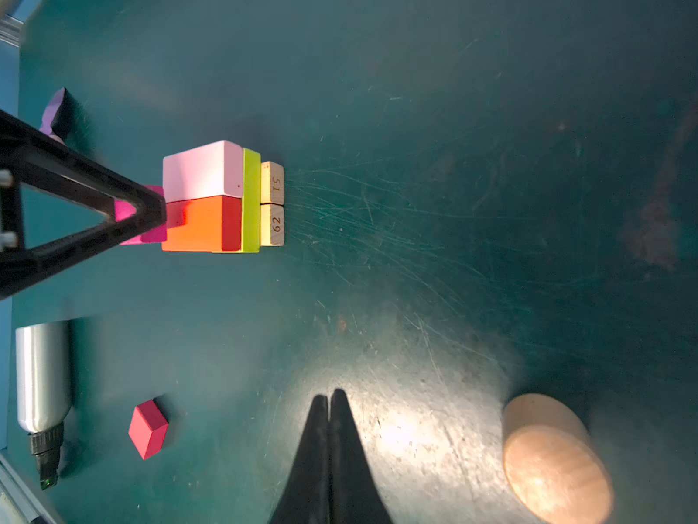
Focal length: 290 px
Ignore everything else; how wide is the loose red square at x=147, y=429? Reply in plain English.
The loose red square at x=147, y=429 has a width of 38 mm.
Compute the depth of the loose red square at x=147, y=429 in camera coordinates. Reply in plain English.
The loose red square at x=147, y=429 lies at roughly 252 mm from the camera.
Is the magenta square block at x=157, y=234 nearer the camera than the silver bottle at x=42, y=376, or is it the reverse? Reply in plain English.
Out of the magenta square block at x=157, y=234 and the silver bottle at x=42, y=376, closest to the camera is the magenta square block.
